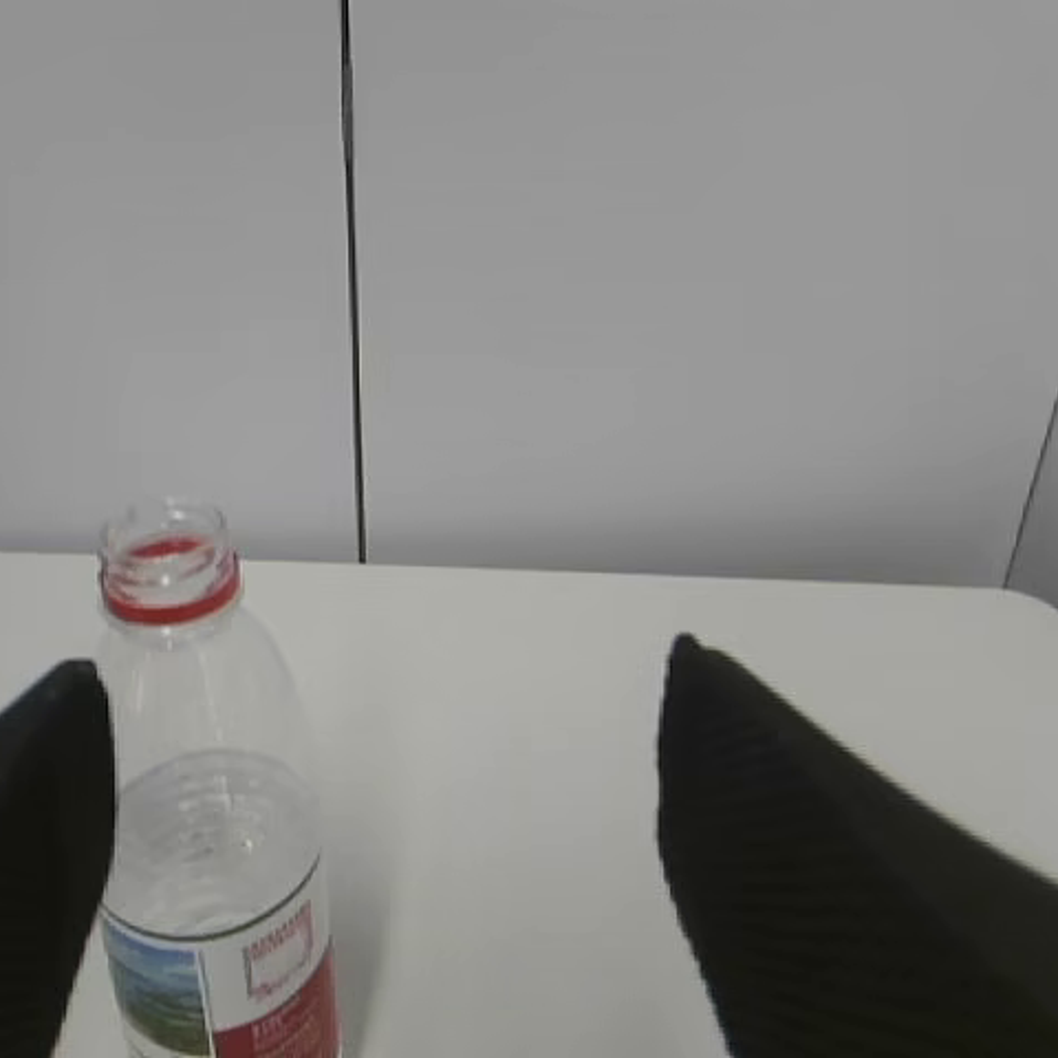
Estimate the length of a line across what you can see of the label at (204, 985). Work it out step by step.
Actual size ≈ 5.7 cm
Endpoints: (118, 1004), (331, 959)
Size in the image = √((331 - 118)² + (1004 - 959)²) = 218 px
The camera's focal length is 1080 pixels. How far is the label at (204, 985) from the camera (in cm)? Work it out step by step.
Depth = focal length · actual size / size in the image = 1080 · 5.7 / 218 = 28.2 cm
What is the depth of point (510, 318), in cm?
58.2
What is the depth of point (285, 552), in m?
0.656
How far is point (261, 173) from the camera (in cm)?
55.2
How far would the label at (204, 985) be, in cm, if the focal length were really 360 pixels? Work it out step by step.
Depth = focal length · actual size / size in the image = 360 · 5.7 / 218 = 9.4 cm
